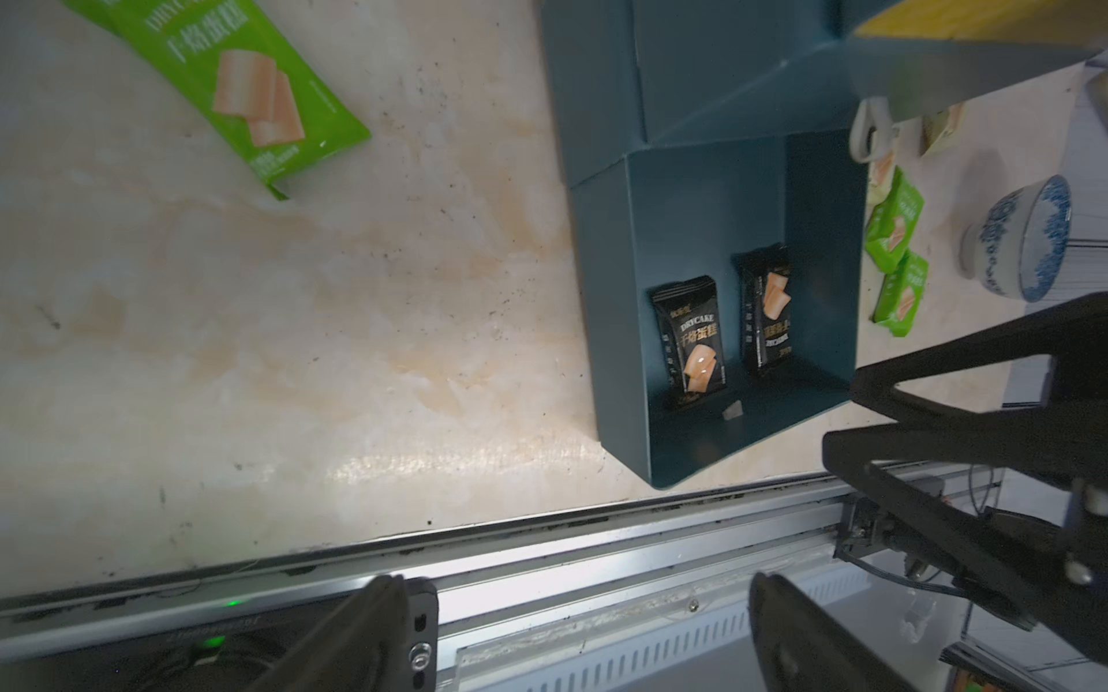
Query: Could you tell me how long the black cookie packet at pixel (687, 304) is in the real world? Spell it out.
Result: Seventy-seven millimetres.
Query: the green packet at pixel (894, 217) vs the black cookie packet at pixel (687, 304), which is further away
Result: The green packet.
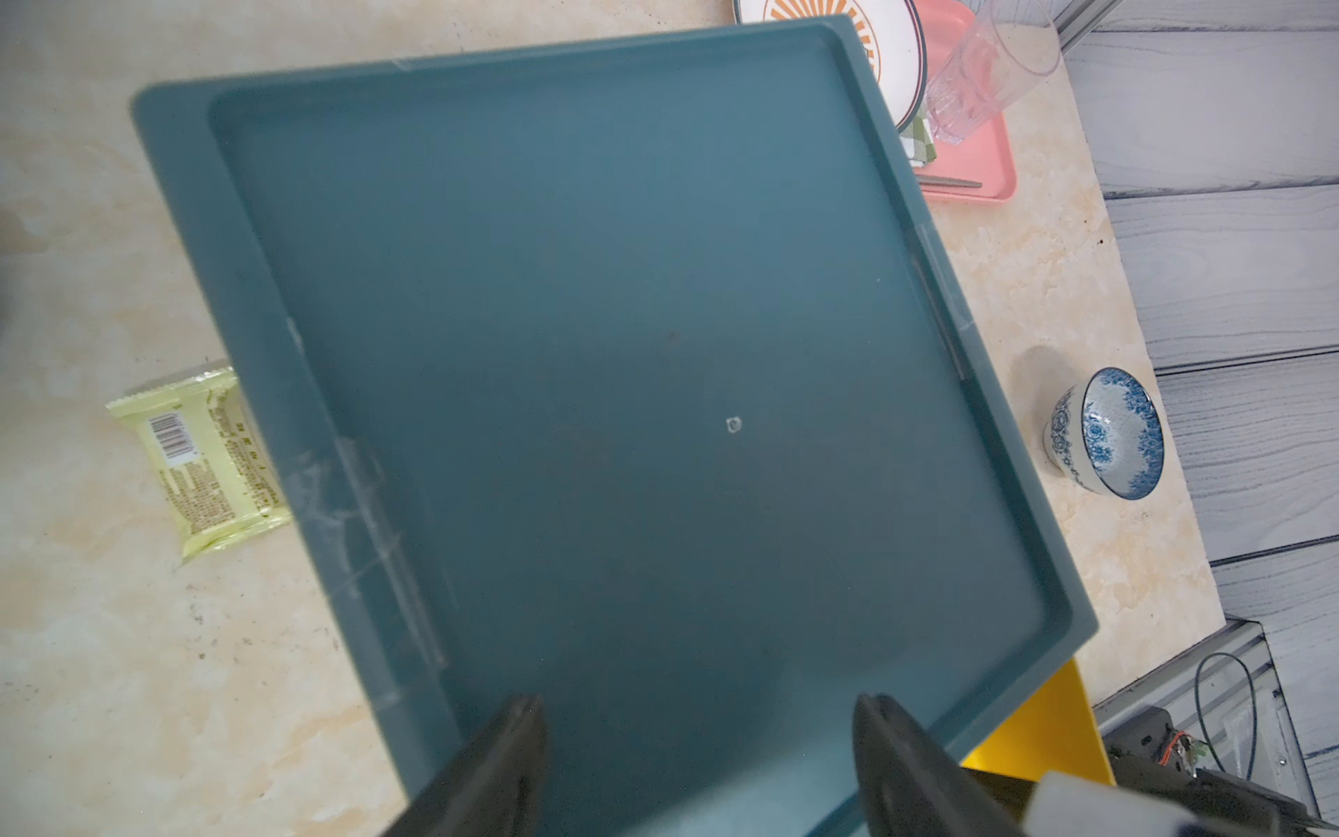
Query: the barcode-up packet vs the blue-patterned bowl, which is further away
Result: The blue-patterned bowl.
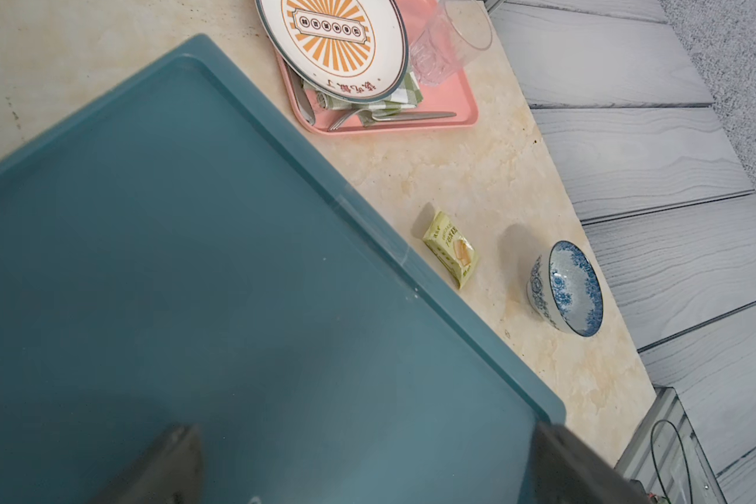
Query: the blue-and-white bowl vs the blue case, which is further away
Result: The blue-and-white bowl.
